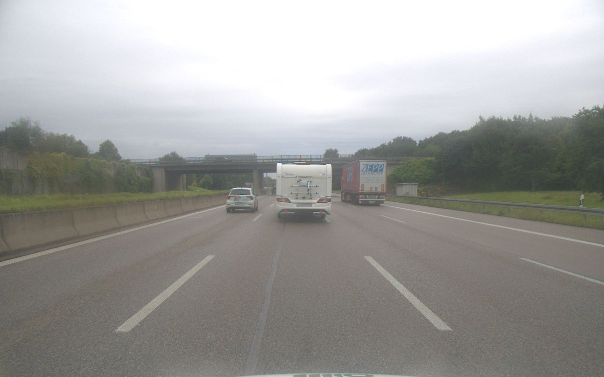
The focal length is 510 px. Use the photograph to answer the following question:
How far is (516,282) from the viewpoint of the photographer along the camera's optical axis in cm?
828

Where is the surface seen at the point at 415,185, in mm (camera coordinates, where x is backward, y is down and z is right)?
(-77754, 46, 16628)

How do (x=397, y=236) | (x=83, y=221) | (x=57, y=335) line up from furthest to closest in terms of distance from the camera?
1. (x=397, y=236)
2. (x=83, y=221)
3. (x=57, y=335)

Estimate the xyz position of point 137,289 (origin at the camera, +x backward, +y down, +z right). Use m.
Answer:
(-7.51, 1.47, -2.50)

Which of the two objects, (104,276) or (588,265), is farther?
(588,265)

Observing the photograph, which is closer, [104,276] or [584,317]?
[584,317]

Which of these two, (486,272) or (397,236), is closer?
(486,272)

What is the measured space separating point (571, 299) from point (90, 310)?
649 centimetres

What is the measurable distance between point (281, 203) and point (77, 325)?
15.5m

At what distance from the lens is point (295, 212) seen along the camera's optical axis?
21025 mm

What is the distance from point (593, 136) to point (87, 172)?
68857 millimetres

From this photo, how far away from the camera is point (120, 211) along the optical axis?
18417 millimetres

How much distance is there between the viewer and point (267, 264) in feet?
33.3

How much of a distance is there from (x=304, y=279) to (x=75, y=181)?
7454cm

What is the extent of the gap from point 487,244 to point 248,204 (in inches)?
663

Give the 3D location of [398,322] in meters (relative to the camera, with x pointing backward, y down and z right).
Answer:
(-5.73, 1.48, 1.04)

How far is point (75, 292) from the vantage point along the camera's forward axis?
7.19m

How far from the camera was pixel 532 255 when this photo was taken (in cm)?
1203

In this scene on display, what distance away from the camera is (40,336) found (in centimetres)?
520

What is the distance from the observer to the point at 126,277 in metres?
8.53

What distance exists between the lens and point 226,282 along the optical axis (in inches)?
322

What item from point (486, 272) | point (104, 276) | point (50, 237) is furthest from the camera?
point (50, 237)

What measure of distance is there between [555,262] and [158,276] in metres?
8.13
